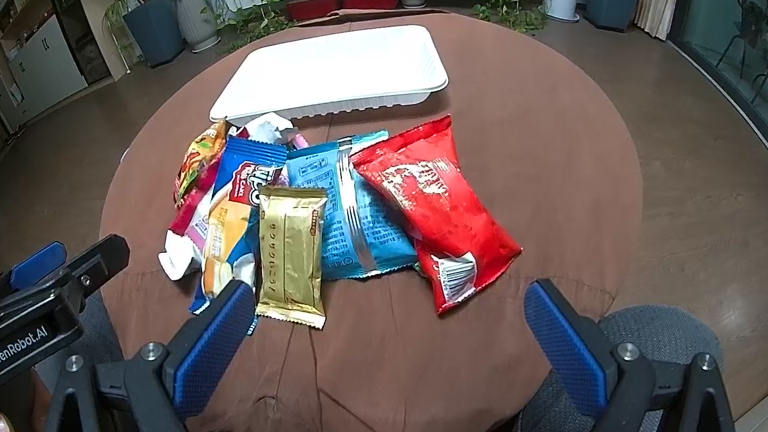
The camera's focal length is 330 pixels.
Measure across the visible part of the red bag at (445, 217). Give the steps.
Actual size ≈ 11.7 cm
Edges: (397, 134), (485, 287)
Size in pixels = √((485 - 397)² + (287 - 134)²) = 177 px
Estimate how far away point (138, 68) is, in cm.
198.3
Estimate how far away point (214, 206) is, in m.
0.213
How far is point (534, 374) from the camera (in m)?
0.162
